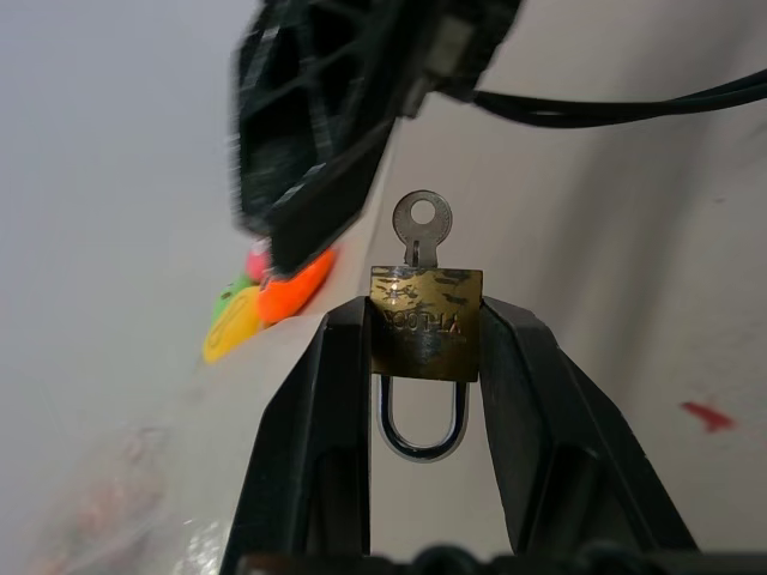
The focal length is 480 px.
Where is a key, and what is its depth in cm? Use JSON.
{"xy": [422, 229], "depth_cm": 9.9}
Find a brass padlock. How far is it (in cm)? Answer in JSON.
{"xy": [426, 327], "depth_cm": 9.4}
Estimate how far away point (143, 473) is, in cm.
39.2
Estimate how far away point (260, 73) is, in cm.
7.3
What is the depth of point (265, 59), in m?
0.073
